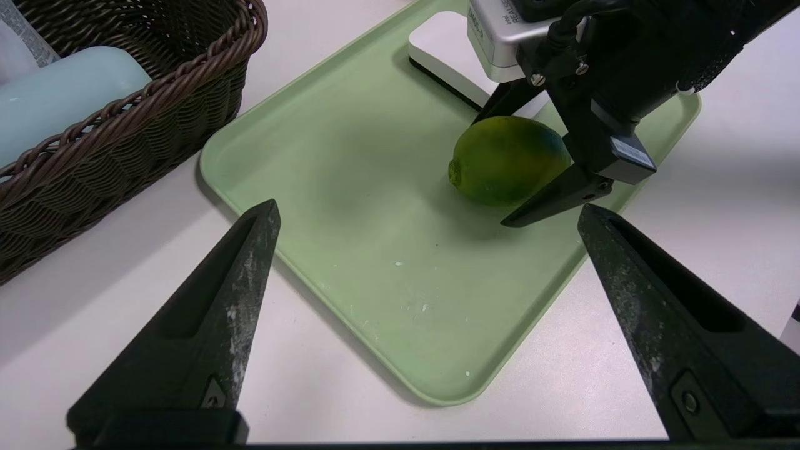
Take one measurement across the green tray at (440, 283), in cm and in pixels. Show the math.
Real size: about 27.9 cm
Edge pixels: (319, 65), (510, 354)
Size in pixels = sqrt((510 - 319)^2 + (354 - 65)^2) = 346 px
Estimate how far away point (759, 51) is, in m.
0.41
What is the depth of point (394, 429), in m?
0.25
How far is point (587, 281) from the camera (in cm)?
29.6
